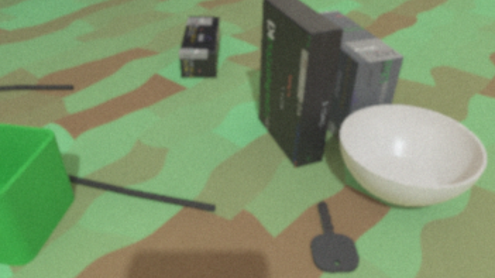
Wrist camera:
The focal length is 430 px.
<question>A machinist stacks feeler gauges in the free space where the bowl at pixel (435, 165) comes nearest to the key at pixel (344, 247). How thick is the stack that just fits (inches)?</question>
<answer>1 inch</answer>
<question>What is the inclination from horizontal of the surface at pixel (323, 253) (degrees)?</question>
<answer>0 degrees</answer>
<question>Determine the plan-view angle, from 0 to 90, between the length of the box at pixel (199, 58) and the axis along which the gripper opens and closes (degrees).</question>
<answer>90 degrees</answer>
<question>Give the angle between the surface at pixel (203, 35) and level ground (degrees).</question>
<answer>0 degrees</answer>
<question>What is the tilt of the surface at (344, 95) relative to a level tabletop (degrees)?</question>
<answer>89 degrees</answer>
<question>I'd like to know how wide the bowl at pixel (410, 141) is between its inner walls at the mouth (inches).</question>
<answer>3 inches</answer>
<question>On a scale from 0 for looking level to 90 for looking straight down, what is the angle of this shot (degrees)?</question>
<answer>36 degrees</answer>
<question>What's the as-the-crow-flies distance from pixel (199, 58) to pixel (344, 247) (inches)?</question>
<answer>9 inches</answer>
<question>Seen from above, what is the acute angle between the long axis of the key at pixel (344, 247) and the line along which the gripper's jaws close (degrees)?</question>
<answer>88 degrees</answer>
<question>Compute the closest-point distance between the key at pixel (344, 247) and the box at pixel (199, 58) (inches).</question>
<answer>8 inches</answer>
